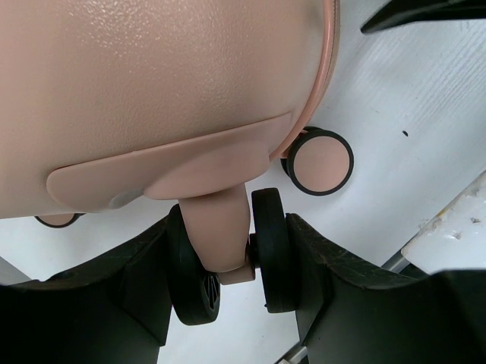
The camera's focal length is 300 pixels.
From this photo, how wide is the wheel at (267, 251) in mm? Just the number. 14
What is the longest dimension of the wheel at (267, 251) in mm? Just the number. 52
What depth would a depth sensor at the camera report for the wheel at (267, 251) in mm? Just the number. 116
